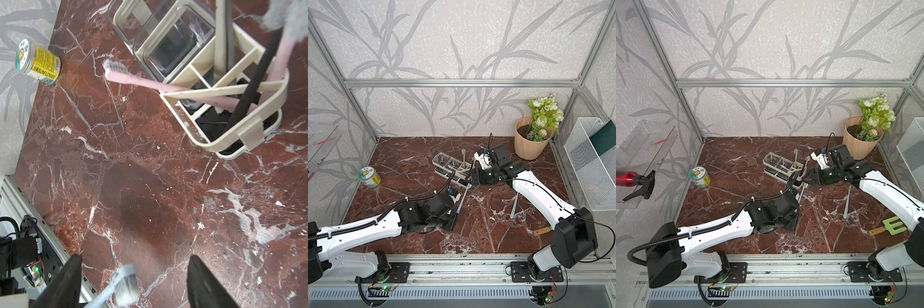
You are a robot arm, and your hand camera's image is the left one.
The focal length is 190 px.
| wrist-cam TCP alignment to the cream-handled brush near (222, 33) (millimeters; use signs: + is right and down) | +70, -104 |
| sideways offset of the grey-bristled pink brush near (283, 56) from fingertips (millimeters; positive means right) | +88 |
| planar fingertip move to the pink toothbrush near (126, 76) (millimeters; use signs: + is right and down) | -7, -73 |
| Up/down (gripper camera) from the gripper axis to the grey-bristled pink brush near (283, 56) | up |
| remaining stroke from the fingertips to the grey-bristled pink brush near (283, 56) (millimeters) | 61 |
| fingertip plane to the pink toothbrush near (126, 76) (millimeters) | 112 |
